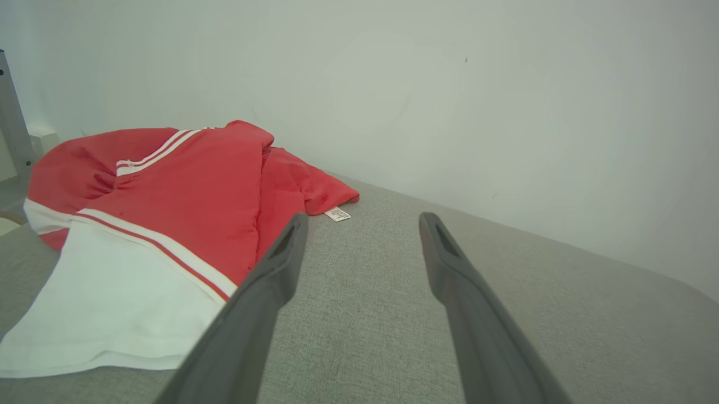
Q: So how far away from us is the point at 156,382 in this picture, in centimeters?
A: Roughly 16.9 centimeters
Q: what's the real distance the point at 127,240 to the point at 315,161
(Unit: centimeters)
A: Roughly 45.5 centimeters
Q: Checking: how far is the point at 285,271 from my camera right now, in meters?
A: Roughly 0.083 meters
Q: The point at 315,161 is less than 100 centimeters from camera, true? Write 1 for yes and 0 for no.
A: 1
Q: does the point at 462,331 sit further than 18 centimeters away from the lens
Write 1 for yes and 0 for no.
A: 0
